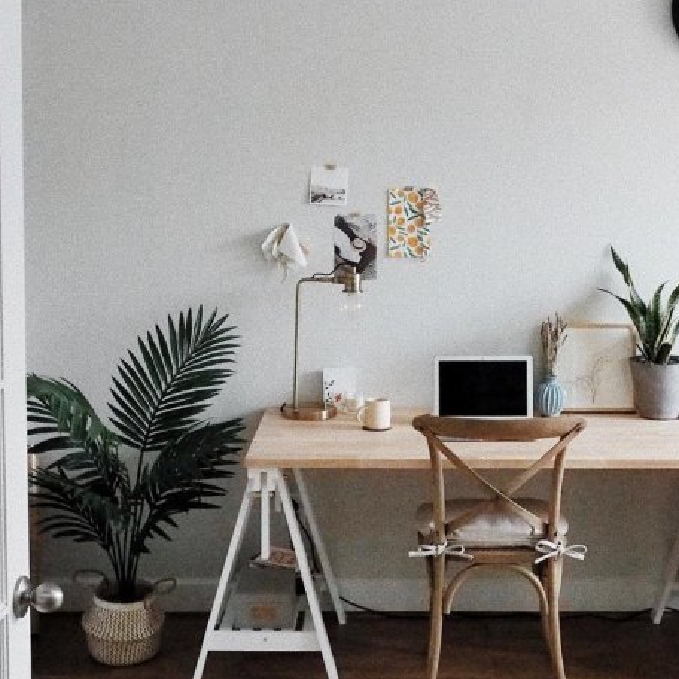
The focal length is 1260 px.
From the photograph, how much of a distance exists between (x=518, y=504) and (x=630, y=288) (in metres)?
0.78

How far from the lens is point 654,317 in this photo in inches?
148

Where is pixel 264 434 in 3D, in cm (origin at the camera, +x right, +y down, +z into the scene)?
(-22, 27, 363)

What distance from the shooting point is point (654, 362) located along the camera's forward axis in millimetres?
3785

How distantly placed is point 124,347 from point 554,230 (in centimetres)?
139

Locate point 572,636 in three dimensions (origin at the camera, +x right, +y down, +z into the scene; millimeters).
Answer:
(711, 906, 3865)

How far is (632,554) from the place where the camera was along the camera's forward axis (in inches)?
159

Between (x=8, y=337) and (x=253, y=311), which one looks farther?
(x=253, y=311)

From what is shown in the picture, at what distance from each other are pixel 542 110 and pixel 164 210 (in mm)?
1201

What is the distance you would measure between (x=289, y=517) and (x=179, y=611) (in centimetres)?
82

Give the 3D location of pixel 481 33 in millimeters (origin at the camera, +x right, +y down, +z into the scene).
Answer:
(432, -929, 3814)

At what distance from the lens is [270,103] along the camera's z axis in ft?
12.6

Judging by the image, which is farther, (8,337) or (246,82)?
(246,82)

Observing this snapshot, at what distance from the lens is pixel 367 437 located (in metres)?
3.60

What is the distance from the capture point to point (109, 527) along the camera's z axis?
369 cm

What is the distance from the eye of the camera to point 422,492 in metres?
4.03

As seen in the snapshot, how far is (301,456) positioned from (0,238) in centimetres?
183

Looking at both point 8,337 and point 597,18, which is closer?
point 8,337

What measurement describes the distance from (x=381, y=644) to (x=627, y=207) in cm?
153

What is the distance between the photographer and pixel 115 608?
3629mm

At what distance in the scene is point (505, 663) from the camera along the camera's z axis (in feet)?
12.1
